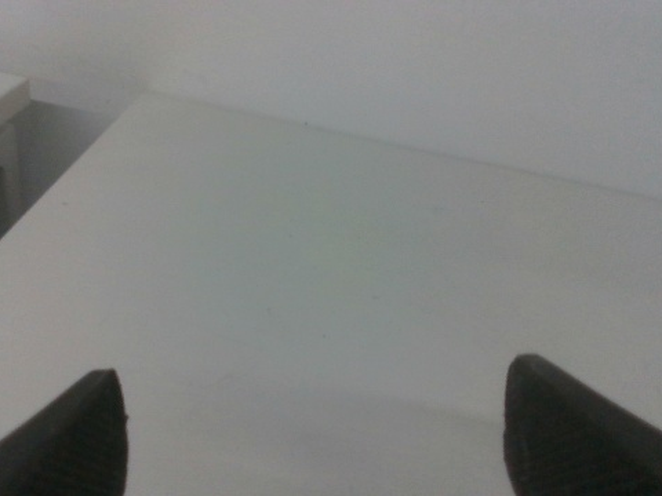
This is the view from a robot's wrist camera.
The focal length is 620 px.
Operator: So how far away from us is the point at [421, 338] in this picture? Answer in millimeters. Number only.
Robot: 381
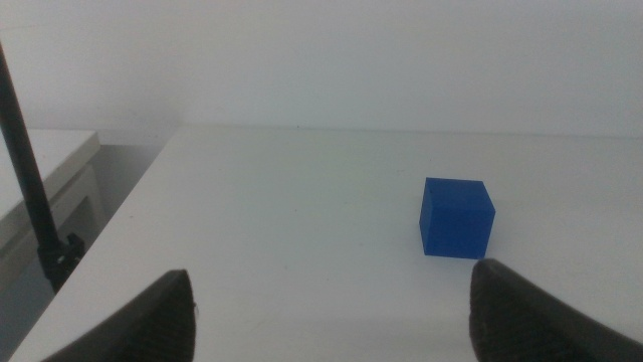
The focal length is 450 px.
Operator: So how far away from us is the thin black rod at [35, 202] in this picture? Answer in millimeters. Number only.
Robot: 397
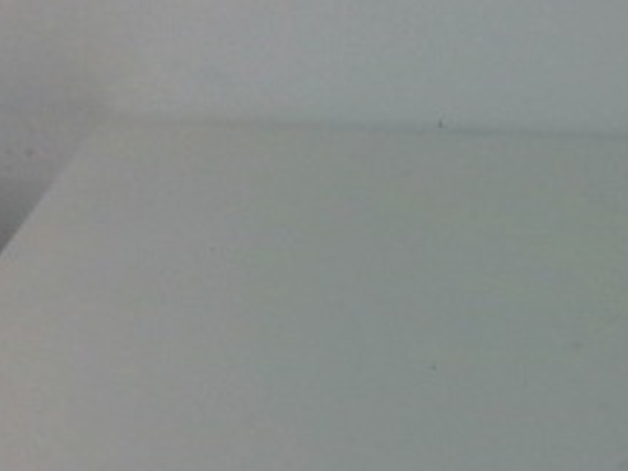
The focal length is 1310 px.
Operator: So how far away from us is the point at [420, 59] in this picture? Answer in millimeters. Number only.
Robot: 613
